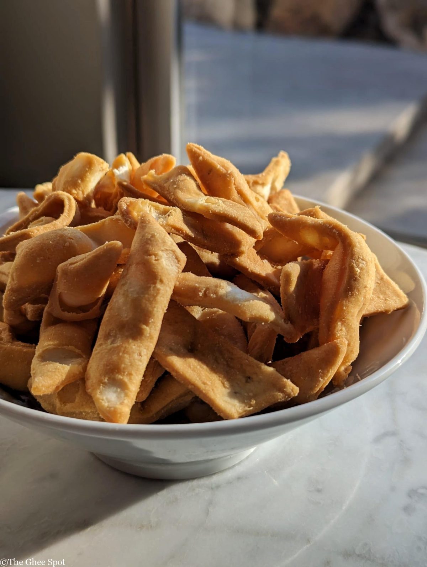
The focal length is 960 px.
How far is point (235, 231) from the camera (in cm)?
35.5
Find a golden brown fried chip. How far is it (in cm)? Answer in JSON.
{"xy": [133, 320], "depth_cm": 31.2}
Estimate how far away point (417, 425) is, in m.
0.400
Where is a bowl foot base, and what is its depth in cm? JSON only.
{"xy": [175, 467], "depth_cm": 35.0}
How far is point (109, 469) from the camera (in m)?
0.368
